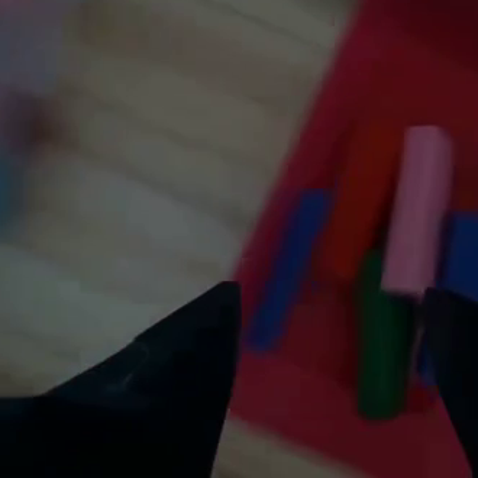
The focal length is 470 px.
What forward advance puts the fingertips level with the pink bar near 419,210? 9.1 centimeters.
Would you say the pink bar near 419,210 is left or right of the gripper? Right.
